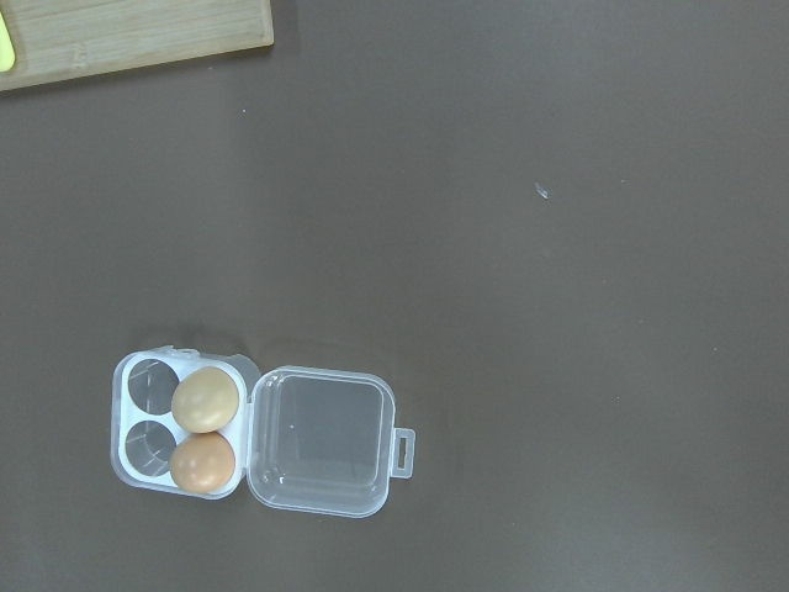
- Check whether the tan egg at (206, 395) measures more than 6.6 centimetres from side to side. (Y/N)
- N
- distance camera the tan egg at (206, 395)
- The range from the camera to the tan egg at (206, 395) is 38.7 centimetres.
